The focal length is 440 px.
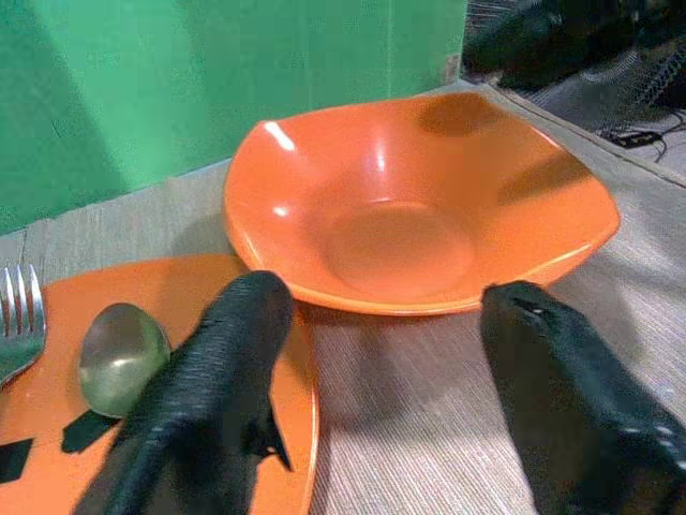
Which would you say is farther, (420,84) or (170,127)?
(420,84)

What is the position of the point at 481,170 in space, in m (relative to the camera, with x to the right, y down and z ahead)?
(0.085, -0.054, 0.272)

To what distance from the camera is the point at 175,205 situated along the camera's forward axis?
31.8 cm

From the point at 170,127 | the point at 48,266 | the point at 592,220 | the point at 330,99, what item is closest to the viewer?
the point at 592,220

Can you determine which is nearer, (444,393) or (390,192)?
(444,393)

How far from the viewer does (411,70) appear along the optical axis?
0.41 meters

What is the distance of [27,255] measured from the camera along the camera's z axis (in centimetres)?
28.8

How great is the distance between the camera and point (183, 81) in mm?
314

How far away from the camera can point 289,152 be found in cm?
26.6

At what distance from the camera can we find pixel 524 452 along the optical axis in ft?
0.26

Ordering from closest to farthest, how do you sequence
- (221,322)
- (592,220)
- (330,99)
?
(221,322)
(592,220)
(330,99)

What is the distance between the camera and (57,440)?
189 millimetres

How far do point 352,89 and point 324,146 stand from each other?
136 mm

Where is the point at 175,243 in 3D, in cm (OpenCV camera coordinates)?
(-11.3, -0.9, 29.0)

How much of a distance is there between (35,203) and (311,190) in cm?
20.6

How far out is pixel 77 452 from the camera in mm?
185

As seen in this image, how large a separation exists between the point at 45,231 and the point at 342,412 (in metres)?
0.25

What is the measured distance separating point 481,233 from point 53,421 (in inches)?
9.40

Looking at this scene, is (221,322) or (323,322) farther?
(323,322)

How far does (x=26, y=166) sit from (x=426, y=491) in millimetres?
320

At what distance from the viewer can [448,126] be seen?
28.1 cm

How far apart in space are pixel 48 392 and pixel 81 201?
0.565 feet

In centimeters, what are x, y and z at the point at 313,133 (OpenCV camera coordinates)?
(-2.0, -7.7, 27.4)
